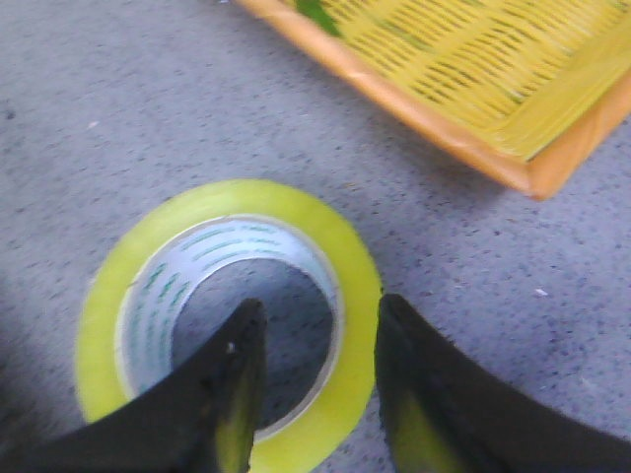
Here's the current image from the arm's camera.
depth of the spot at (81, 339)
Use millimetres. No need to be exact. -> 174
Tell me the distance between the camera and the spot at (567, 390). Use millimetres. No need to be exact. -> 200
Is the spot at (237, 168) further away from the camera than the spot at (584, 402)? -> yes
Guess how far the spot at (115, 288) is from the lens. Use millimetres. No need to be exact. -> 181
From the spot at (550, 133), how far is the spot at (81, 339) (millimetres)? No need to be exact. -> 186
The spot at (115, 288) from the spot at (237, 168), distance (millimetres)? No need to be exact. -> 89
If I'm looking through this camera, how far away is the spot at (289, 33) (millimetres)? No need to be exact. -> 196
